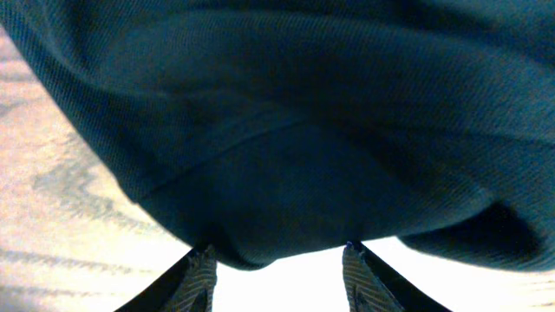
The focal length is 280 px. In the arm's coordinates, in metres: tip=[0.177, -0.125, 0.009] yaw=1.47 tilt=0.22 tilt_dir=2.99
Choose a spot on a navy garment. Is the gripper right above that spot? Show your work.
Navy garment: pixel (244, 152)
Spot straight below the gripper: (277, 242)
Gap right in the picture ≈ -0.011 m
Gap up in the picture ≈ 0.033 m
Picture right, in the arm's axes = (cos(yaw), sin(yaw)) = (cos(1.47), sin(1.47)) = (0.101, 0.995)
Picture up, in the arm's axes = (-sin(yaw), cos(yaw)) = (-0.995, 0.101)
Move = gap right · picture right + gap up · picture up = -0.011 · (0.101, 0.995) + 0.033 · (-0.995, 0.101) = (-0.034, -0.008) m
Target = tip + move = (0.177, -0.125) + (-0.034, -0.008) = (0.143, -0.133) m
Distance to move = √((-0.034)² + (-0.008)²) = 0.035 m
Lined up (within 0.02 m)? 0.035 ≥ 0.02, so no
